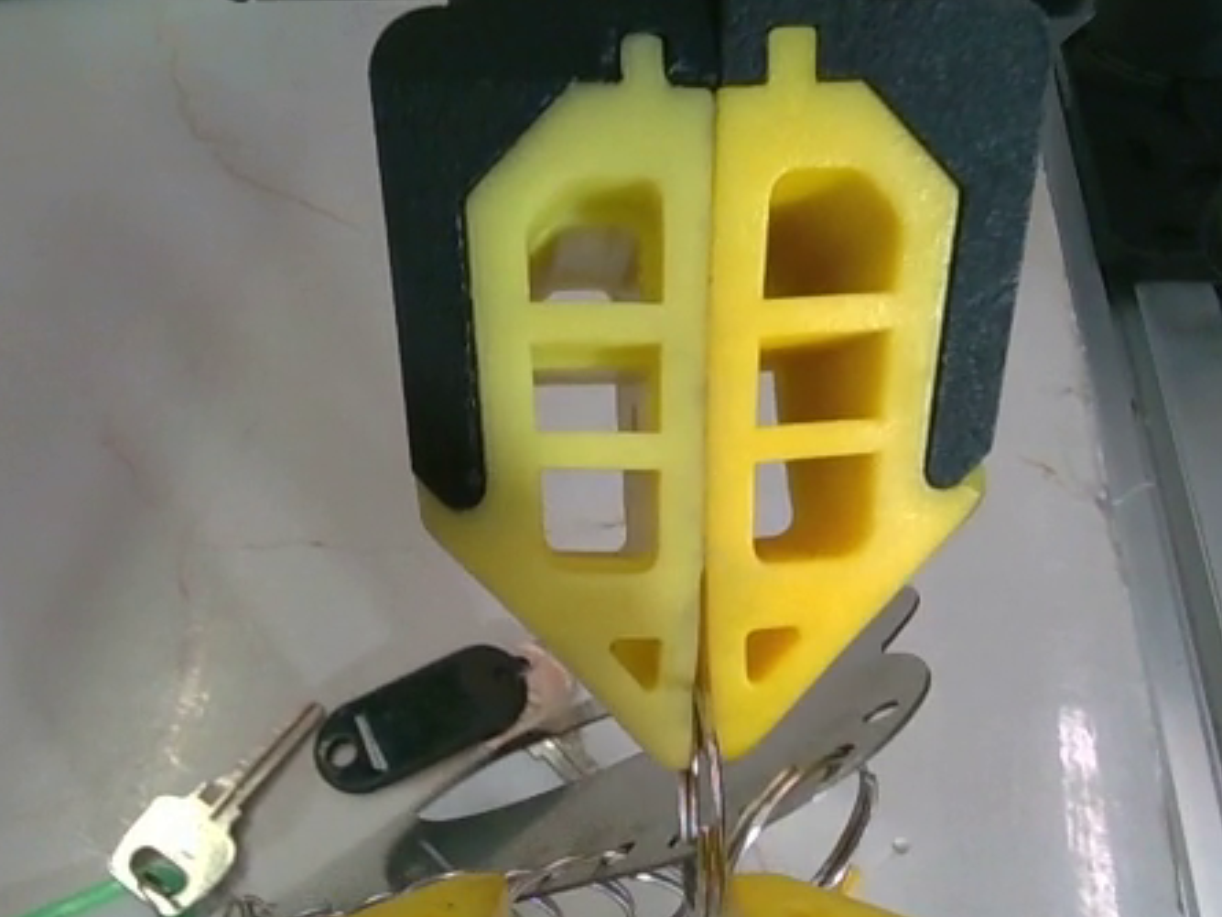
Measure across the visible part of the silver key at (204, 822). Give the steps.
Real span ≈ 5.3 cm
Opposite edges: (134, 893), (320, 707)
Span in the image = √((320 - 134)² + (893 - 707)²) = 263 px
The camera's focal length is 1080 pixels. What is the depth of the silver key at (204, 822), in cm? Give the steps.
Depth = focal length · real span / span in the image = 1080 · 5.3 / 263 = 21.8 cm
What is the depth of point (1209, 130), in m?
0.32
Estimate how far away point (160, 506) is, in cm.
28.1
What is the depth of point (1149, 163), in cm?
31.6
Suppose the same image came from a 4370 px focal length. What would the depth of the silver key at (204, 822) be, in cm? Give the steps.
Depth = focal length · real span / span in the image = 4370 · 5.3 / 263 = 88.1 cm
